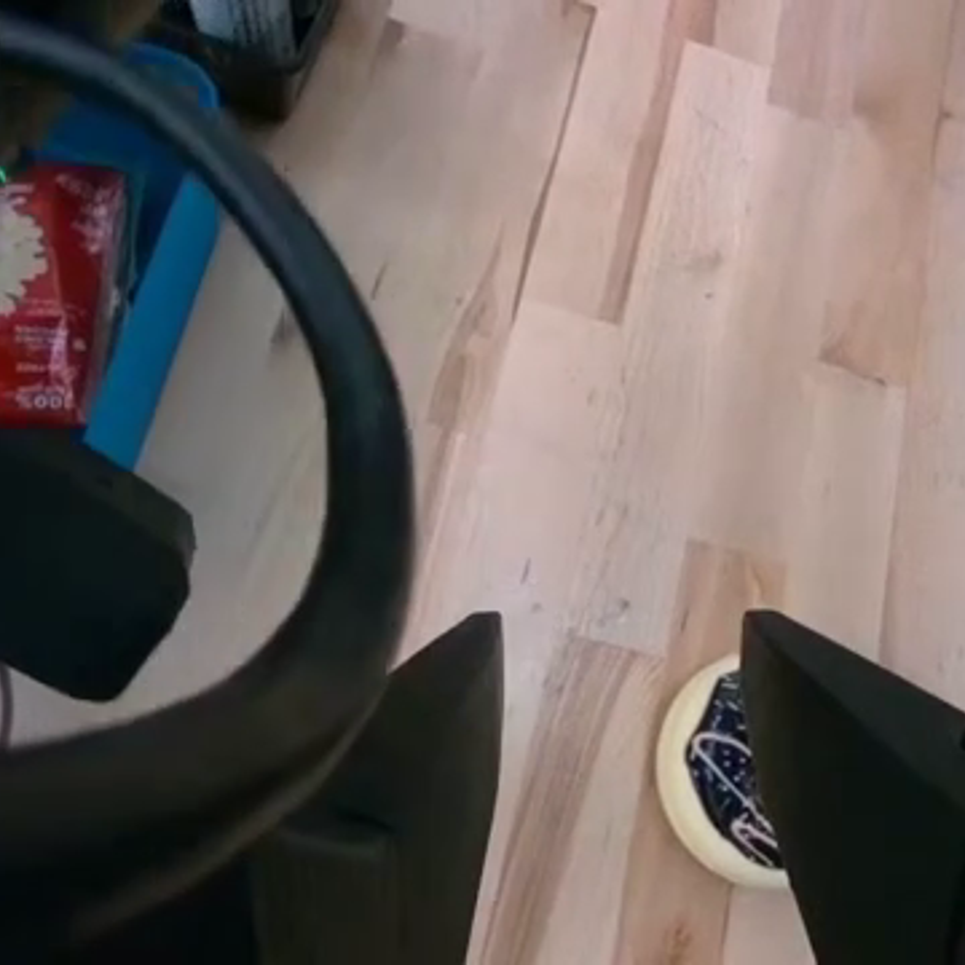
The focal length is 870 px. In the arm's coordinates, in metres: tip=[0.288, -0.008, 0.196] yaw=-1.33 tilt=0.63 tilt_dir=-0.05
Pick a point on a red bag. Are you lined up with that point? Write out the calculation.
Red bag: at (33, 296)
Spot straight below the gripper: (460, 690)
Error right in the image ≈ -0.149 m
Error up in the image ≈ 0.126 m
Image right, in the arm's axes = (cos(yaw), sin(yaw)) = (cos(-1.33), sin(-1.33)) = (0.238, -0.971)
Image up, in the arm's axes = (-sin(yaw), cos(yaw)) = (0.971, 0.238)
Move = error right × image right + error up × image up = -0.149 × (0.238, -0.971) + 0.126 × (0.971, 0.238) = (0.087, 0.175) m
Target = tip + move = (0.288, -0.008) + (0.087, 0.175) = (0.375, 0.167) m
Length of the move = √(0.087² + 0.175²) = 0.195 m
Lined up (within 0.02 m)? 0.195 ≥ 0.02, so no
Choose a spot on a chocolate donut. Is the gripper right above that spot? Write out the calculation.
Chocolate donut: at (717, 778)
Spot straight below the gripper: (460, 690)
Error right in the image ≈ 0.083 m
Error up in the image ≈ -0.030 m
Image right, in the arm's axes = (cos(yaw), sin(yaw)) = (cos(-1.33), sin(-1.33)) = (0.238, -0.971)
Image up, in the arm's axes = (-sin(yaw), cos(yaw)) = (0.971, 0.238)
Move = error right × image right + error up × image up = 0.083 × (0.238, -0.971) + (-0.030) × (0.971, 0.238) = (-0.009, -0.088) m
Target = tip + move = (0.288, -0.008) + (-0.009, -0.088) = (0.279, -0.096) m
Length of the move = √((-0.009)² + (-0.088)²) = 0.088 m
Lined up (within 0.02 m)? 0.088 ≥ 0.02, so no
